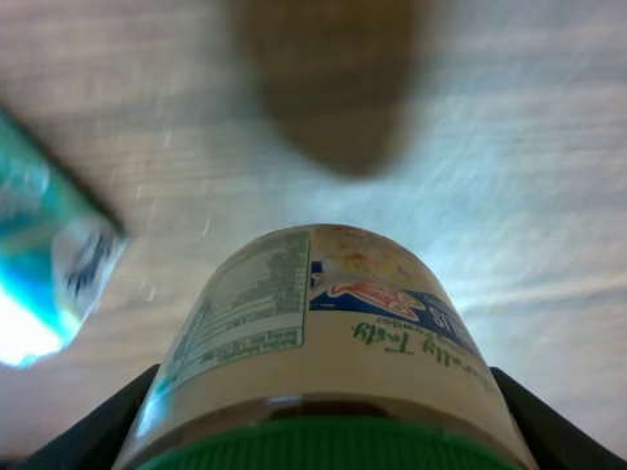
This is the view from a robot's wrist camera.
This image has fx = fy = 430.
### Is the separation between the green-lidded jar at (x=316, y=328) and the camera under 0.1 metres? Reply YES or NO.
YES

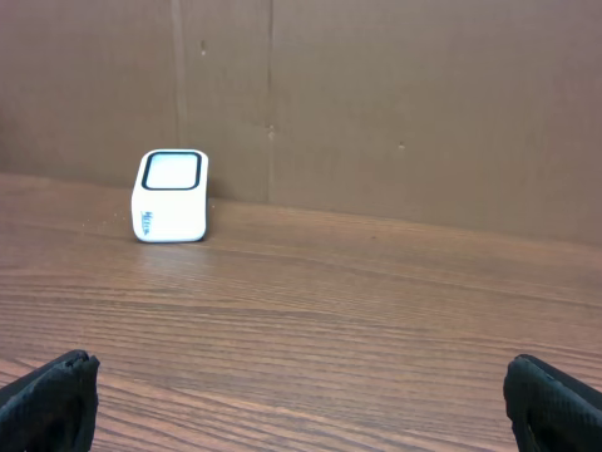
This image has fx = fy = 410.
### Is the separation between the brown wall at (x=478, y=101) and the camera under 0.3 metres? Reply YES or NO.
NO

